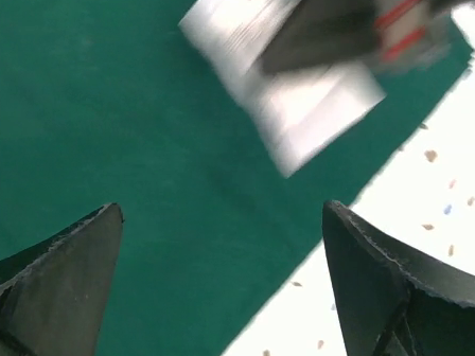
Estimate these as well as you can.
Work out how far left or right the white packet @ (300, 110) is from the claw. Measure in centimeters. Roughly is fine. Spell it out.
four centimetres right
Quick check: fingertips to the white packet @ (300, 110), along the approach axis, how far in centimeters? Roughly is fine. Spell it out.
nine centimetres
